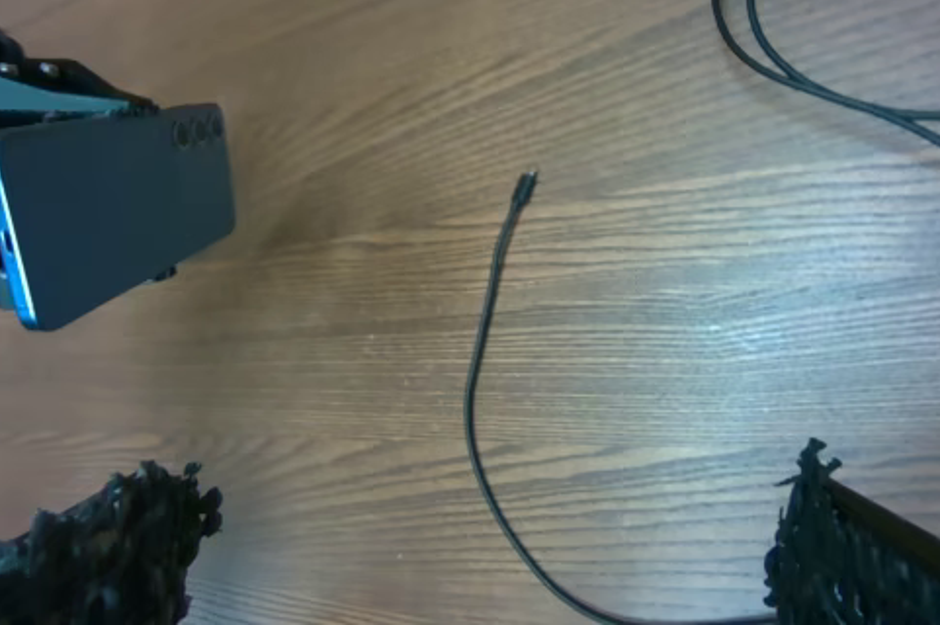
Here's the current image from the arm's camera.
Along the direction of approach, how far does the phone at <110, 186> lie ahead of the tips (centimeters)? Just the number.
19.0
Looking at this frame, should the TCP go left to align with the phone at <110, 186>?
Yes
